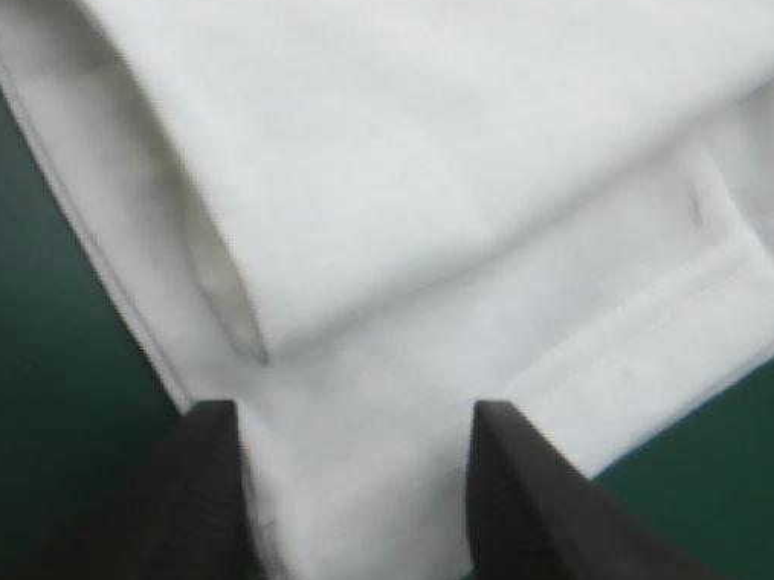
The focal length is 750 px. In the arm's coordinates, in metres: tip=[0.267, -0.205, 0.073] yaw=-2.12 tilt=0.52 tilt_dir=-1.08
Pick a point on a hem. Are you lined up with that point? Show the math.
Hem: pixel (359, 541)
Going straight down, the gripper lands at: (350, 448)
Error right in the picture ≈ 0.001 m
Error up in the picture ≈ -0.016 m
Picture right, in the arm's axes = (cos(yaw), sin(yaw)) = (cos(-2.12), sin(-2.12)) = (-0.522, -0.853)
Picture up, in the arm's axes = (-sin(yaw), cos(yaw)) = (0.853, -0.522)
Move = error right · picture right + error up · picture up = 0.001 · (-0.522, -0.853) + (-0.016) · (0.853, -0.522) = (-0.014, 0.007) m
Goal = tip + move = (0.267, -0.205) + (-0.014, 0.007) = (0.253, -0.198) m
Length of the move = √((-0.014)² + 0.007²) = 0.016 m
Lined up (within 0.02 m)? 0.016 < 0.02, so yes
